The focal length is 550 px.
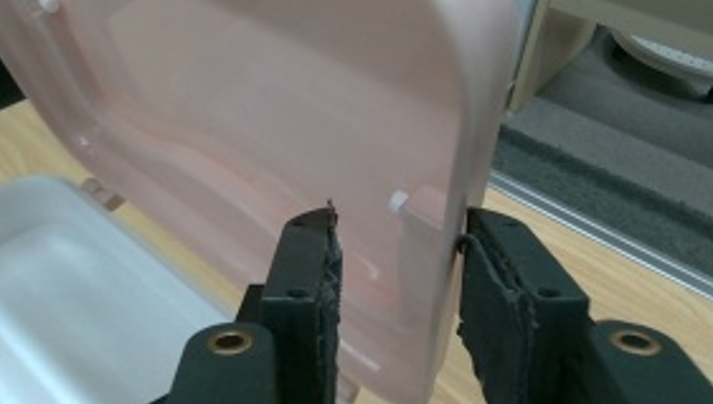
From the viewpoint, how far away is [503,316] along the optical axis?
8.3 centimetres

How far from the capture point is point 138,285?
254 mm

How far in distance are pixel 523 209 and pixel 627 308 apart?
110 millimetres

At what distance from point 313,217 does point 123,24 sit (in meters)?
0.14

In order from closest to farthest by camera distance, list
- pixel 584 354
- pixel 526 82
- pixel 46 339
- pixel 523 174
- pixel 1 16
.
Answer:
pixel 584 354 < pixel 1 16 < pixel 46 339 < pixel 523 174 < pixel 526 82

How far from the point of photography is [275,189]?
205mm

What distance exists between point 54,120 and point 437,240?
0.682 ft

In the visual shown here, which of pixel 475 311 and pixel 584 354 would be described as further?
pixel 475 311

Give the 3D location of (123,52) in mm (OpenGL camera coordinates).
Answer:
(-91, 58, -216)

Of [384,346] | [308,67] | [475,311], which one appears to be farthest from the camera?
[384,346]

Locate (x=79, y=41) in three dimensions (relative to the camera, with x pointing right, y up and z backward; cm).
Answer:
(-11.2, 6.5, -22.4)

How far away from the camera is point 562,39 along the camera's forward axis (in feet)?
5.36

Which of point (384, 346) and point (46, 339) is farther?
point (46, 339)

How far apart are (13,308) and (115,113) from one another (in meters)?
0.10

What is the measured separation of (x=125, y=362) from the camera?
0.23 m

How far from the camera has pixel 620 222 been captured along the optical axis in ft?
4.22

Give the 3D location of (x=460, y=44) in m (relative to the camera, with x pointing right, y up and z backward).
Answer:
(0.014, 0.021, -0.073)

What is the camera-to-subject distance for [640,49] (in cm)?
169.1

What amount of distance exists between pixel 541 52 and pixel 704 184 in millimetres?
537

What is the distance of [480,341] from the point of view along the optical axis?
94 millimetres

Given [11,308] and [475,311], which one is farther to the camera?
[11,308]

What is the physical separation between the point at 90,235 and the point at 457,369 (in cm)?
22.4

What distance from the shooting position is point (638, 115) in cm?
160.0
